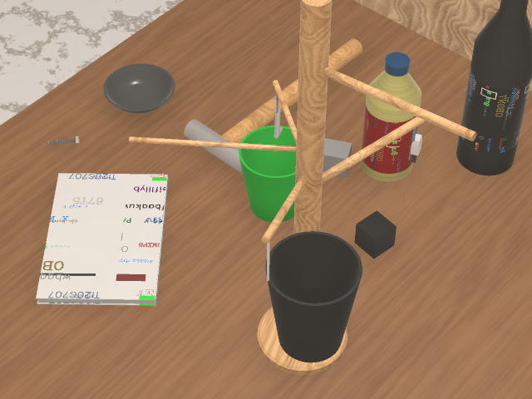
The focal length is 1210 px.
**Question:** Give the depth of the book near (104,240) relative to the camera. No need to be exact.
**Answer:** 1.5 meters

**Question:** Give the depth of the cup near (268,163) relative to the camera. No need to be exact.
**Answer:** 1.5 meters

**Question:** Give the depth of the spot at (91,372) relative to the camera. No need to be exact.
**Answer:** 1.4 meters

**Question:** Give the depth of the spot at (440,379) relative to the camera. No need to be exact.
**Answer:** 1.4 meters

